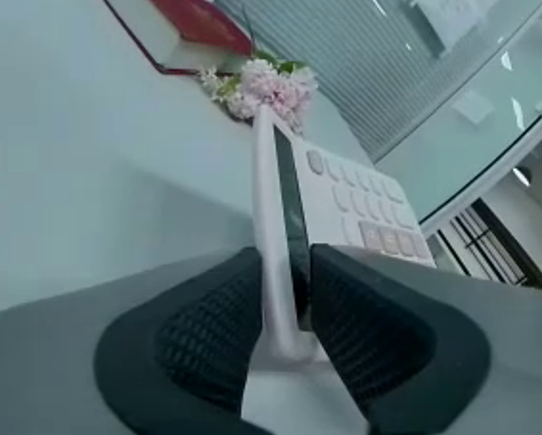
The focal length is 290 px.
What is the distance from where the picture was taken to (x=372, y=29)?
2.890 feet

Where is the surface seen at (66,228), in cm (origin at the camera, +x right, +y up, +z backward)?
(-10.6, -1.2, -14.0)

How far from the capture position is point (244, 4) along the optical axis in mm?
748

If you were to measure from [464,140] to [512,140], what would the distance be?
57.8 cm

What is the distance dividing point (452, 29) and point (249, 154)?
1.192 metres

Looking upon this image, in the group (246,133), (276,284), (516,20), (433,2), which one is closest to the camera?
(276,284)

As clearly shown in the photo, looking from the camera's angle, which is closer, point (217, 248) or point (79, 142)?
point (79, 142)

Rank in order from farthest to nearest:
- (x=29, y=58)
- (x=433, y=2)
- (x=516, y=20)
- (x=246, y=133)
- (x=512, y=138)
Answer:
(x=512, y=138) → (x=516, y=20) → (x=433, y=2) → (x=246, y=133) → (x=29, y=58)

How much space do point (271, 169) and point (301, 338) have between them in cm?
6.7

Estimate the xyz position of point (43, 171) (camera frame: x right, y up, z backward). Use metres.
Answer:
(-0.128, 0.017, -0.141)

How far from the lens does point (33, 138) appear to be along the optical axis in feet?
0.467

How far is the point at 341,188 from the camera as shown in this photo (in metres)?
0.147

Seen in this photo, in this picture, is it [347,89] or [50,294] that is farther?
[347,89]

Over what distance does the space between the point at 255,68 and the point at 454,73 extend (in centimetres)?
129.7

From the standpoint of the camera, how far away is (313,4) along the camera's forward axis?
0.778 m

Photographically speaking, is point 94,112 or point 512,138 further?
point 512,138

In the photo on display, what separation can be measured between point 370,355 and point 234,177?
0.221 metres

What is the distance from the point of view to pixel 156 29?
0.849 ft

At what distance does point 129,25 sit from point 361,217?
325 mm

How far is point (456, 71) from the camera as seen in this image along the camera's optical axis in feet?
3.605

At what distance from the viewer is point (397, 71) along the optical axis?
104.9 cm

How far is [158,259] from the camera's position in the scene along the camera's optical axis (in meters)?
0.175

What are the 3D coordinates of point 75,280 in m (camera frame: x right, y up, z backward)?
(-0.093, -0.036, -0.133)
